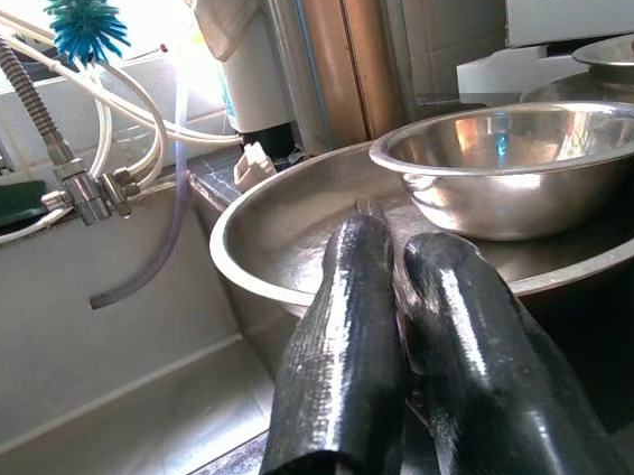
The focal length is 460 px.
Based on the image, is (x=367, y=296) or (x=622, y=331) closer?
(x=367, y=296)

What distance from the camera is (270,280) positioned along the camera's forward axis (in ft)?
0.64

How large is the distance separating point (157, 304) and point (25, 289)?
0.14 m

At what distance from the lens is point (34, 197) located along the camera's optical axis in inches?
19.94

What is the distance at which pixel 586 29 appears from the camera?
0.47 meters

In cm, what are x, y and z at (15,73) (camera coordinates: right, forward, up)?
(-23.2, 35.1, 12.6)

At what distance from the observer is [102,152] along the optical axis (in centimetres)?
51.0

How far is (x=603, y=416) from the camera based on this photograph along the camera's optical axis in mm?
114

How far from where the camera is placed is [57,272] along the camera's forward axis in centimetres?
50.9

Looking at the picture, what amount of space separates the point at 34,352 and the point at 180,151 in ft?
0.93

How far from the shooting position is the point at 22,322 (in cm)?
51.0

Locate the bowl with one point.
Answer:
(519, 164)

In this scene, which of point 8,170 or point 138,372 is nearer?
point 8,170

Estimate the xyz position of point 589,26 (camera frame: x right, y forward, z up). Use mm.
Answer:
(291, 462, 225)

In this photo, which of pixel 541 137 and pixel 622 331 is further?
pixel 541 137

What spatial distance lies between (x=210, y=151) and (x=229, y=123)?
49mm

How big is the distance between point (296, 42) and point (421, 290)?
33.4cm

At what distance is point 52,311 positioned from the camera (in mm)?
519
